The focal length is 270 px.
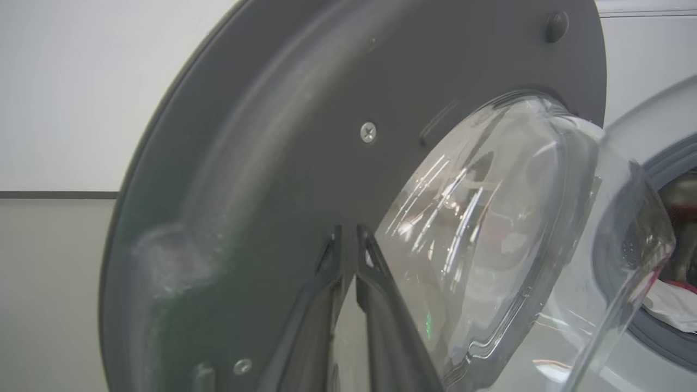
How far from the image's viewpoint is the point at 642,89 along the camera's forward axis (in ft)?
0.980
